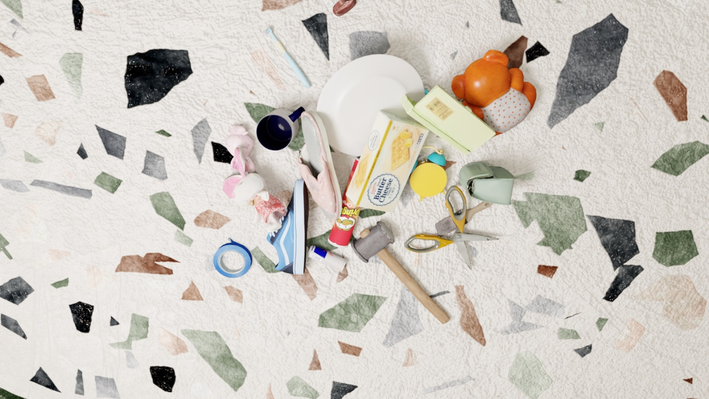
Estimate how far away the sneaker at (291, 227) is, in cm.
120.3
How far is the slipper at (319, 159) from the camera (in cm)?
112.1
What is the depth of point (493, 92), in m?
1.044
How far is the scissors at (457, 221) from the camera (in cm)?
120.6
